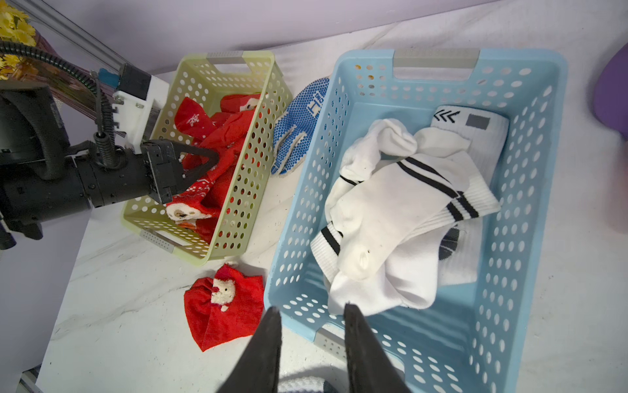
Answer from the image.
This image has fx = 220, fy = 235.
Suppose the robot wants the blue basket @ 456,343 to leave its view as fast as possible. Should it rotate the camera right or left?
left
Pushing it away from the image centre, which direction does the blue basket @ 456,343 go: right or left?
right
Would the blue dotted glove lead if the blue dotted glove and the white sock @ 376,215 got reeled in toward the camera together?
no
